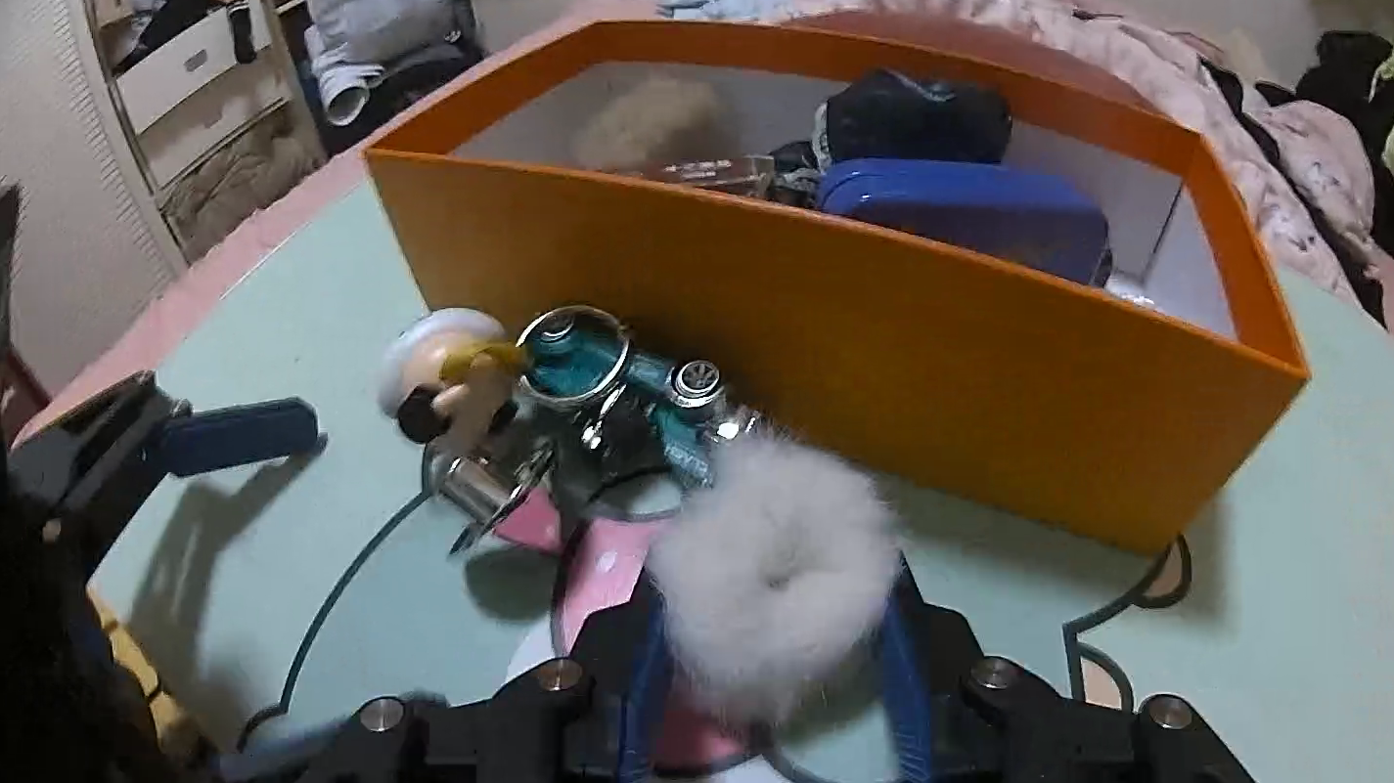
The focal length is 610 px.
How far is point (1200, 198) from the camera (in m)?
0.143
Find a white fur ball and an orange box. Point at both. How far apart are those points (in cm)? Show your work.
White fur ball: at (776, 566), depth: about 10.4 cm
Orange box: at (1092, 412), depth: about 10.3 cm
Difference across the image: about 6.6 cm
Depth difference = 10.4 - 10.3 = 0.1 cm
Total distance = sqrt(difference across the image^2 + depth difference^2) = sqrt(6.6^2 + 0.1^2) = 6.6 cm
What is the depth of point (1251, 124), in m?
0.498
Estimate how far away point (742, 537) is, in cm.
10.5
